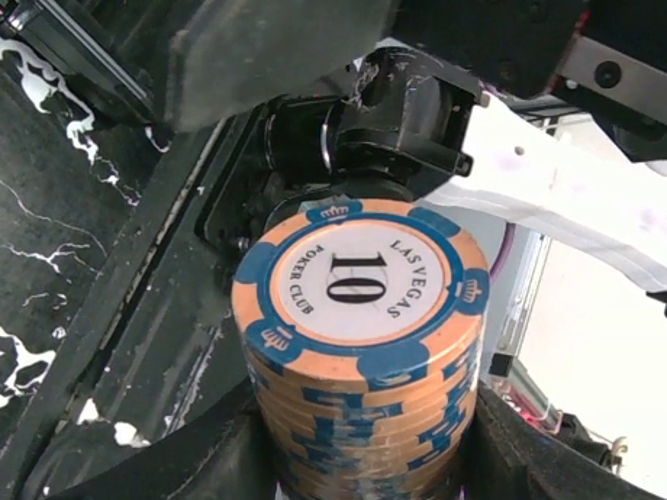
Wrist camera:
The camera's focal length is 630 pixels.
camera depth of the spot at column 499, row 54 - 13.7 cm
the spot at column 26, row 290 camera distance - 33.4 cm
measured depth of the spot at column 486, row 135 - 37.6 cm
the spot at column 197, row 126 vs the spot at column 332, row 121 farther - the spot at column 332, row 121
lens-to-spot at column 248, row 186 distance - 43.8 cm
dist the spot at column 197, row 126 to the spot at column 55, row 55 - 26.5 cm
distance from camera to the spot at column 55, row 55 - 31.8 cm
